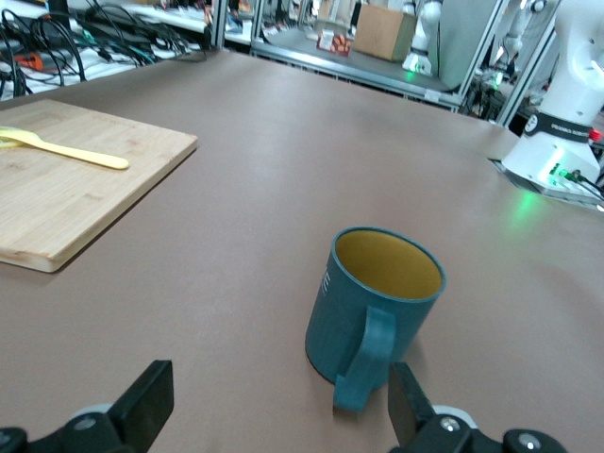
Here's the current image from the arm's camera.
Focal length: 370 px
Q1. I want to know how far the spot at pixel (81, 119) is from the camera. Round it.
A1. 0.51 meters.

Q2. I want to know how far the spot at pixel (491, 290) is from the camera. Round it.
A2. 0.42 meters.

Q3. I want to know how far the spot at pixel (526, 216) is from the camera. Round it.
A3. 0.65 meters.

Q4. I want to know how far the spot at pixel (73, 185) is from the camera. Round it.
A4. 0.37 meters.

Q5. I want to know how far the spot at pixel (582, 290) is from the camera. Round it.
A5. 0.47 meters.

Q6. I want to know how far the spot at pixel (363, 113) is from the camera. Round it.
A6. 1.02 meters.

